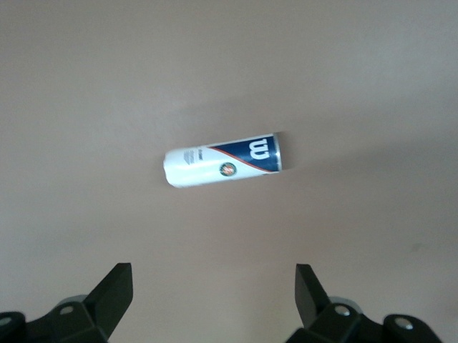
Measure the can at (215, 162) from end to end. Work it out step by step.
Real size: about 20.9 cm
Opposite edges: (165, 171), (280, 152)
Size in pixels = sqrt((280 - 165)^2 + (171 - 152)^2) = 117 px
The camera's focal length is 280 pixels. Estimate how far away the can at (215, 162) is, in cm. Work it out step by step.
Depth = focal length * real size / size in pixels = 280 * 20.9 / 117 = 50.0 cm
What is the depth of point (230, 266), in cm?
60.7
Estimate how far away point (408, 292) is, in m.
0.587
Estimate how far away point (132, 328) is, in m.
0.661
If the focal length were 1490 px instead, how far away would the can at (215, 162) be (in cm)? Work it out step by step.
Depth = focal length * real size / size in pixels = 1490 * 20.9 / 117 = 266.2 cm
